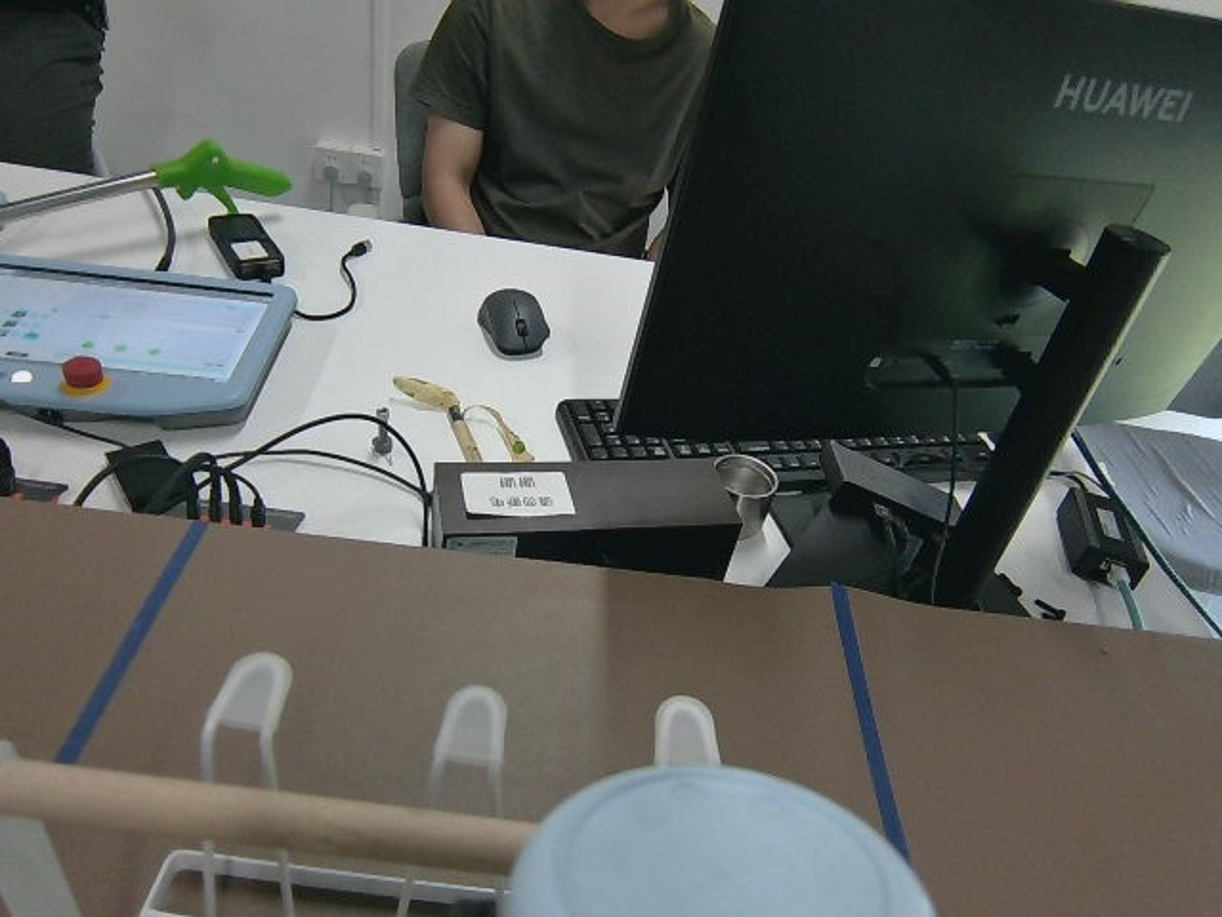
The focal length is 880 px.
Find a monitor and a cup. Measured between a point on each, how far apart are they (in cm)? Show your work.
Monitor: pixel (898, 153), depth: about 51.4 cm
Cup: pixel (749, 478), depth: about 76.4 cm
Gap across the image: about 20.1 cm
Depth gap = 76.4 - 51.4 = 25.0 cm
Total distance = sqrt(gap across the image^2 + depth gap^2) = sqrt(20.1^2 + 25.0^2) = 32.1 cm
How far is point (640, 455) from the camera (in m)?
0.798
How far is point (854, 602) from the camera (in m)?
0.563
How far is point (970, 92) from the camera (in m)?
0.500
